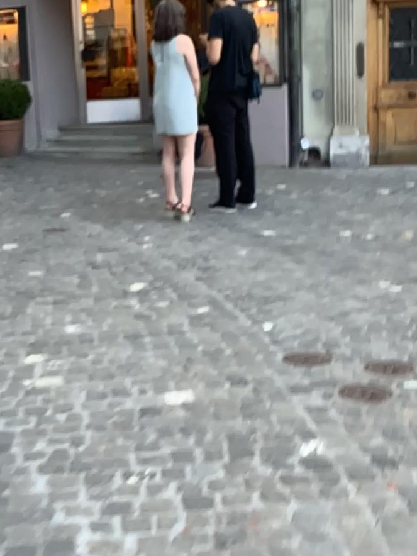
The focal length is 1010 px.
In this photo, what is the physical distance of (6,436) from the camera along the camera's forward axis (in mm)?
3450

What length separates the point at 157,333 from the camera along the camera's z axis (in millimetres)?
4619

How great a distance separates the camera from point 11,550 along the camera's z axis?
2.68 m

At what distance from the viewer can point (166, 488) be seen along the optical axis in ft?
10.0

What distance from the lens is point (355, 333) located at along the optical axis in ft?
14.8

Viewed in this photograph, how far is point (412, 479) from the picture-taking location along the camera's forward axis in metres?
3.09

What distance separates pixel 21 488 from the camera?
120 inches

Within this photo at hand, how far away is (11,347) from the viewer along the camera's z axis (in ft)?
14.6
